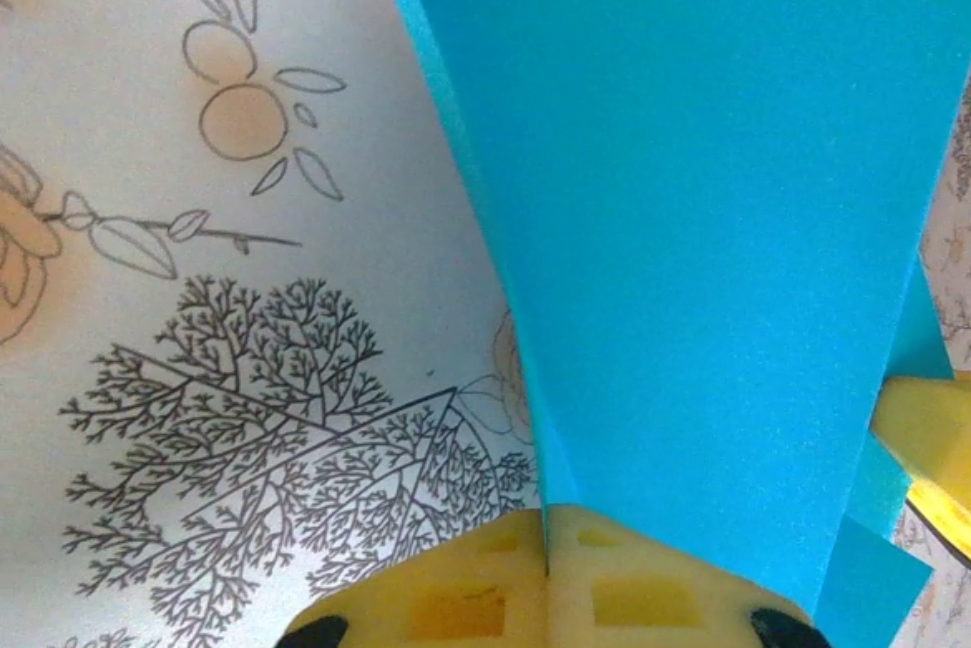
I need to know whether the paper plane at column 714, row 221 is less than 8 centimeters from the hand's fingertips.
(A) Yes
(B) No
A
